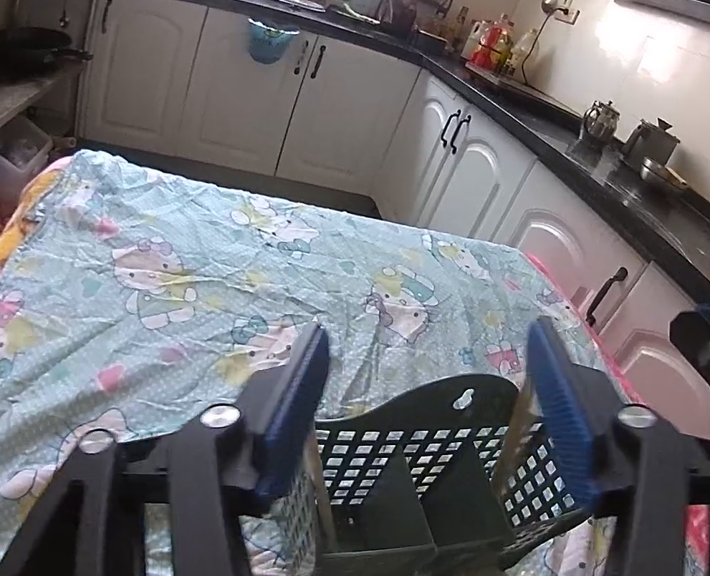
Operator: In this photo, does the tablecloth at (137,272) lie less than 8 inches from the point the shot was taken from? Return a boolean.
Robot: False
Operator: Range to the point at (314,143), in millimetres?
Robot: 1620 millimetres.
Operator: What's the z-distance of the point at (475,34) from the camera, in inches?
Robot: 65.3 inches.
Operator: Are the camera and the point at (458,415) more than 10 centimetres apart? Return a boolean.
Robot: True
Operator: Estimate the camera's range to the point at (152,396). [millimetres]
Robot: 322 millimetres.
